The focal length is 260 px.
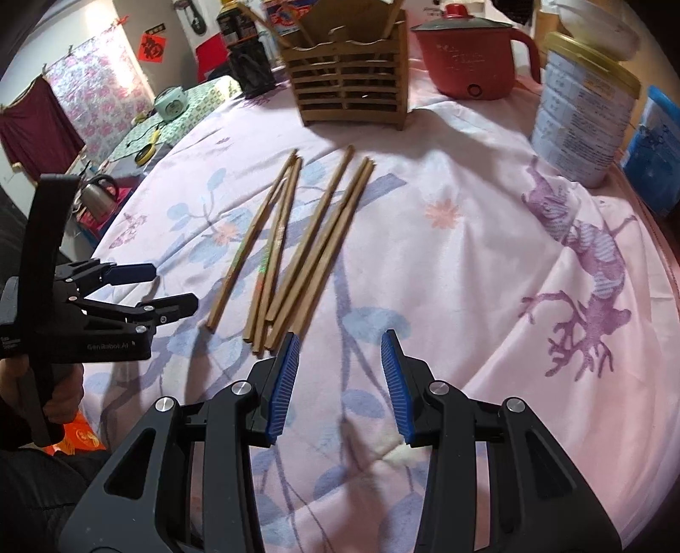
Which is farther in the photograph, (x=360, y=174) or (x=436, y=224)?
(x=360, y=174)

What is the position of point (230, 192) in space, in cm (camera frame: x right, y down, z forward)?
(-12.4, -9.1, 26.7)

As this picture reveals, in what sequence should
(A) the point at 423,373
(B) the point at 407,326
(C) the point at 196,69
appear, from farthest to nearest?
(C) the point at 196,69 → (B) the point at 407,326 → (A) the point at 423,373

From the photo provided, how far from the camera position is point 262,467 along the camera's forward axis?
0.127m

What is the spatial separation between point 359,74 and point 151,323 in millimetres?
309

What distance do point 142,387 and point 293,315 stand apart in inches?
6.21

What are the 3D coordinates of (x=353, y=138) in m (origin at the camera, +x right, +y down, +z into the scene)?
(0.015, -0.160, 0.284)

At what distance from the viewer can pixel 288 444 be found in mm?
134

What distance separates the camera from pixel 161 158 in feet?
3.708

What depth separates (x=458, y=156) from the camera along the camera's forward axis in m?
0.243

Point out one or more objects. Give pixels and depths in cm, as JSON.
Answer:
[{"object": "cloth", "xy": [467, 277], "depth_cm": 17.4}]

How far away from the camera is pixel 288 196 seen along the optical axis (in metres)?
0.242

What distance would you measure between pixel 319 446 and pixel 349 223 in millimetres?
169

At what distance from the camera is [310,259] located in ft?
0.657

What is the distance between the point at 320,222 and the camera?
22.2 cm

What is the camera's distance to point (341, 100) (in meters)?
0.271

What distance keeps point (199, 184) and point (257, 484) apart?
329mm

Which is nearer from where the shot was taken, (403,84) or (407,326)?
(407,326)
